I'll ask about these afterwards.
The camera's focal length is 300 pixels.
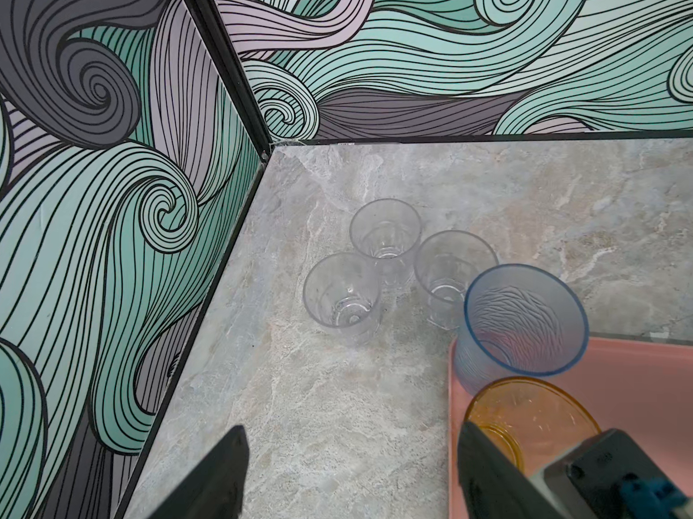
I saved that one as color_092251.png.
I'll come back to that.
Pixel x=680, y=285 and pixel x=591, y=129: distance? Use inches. Around 11.3 in.
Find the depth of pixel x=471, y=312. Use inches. The camera is 9.8 in from pixel x=471, y=312.
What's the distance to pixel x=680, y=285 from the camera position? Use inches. Depth: 13.4 in.
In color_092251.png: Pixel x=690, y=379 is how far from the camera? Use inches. It's 11.6 in away.
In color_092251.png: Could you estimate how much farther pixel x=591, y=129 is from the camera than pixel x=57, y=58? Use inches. 8.0 in behind.
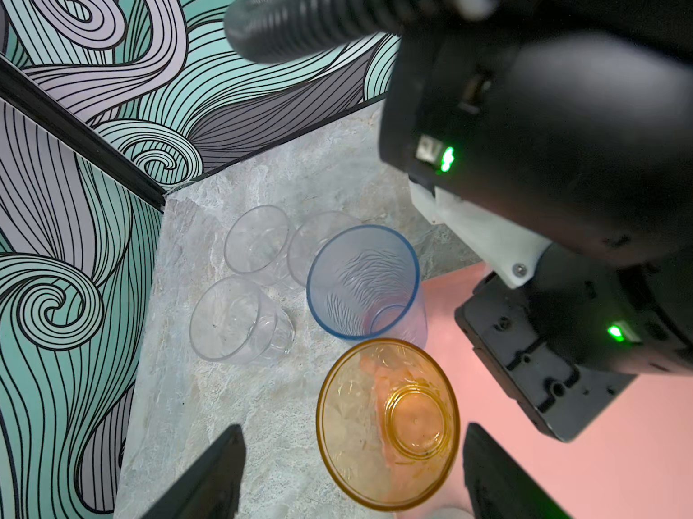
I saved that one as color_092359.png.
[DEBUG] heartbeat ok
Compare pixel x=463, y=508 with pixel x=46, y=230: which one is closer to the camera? Going with pixel x=463, y=508.
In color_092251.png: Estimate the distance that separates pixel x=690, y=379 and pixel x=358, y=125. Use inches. That's roughly 22.0 in.
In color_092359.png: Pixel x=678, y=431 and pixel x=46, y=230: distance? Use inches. Just about 28.2 in.
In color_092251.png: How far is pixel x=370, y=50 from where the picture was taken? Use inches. About 18.8 in.
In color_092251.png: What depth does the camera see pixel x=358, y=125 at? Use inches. 22.9 in from the camera.
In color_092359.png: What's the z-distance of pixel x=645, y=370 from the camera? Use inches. It's roughly 3.8 in from the lens.
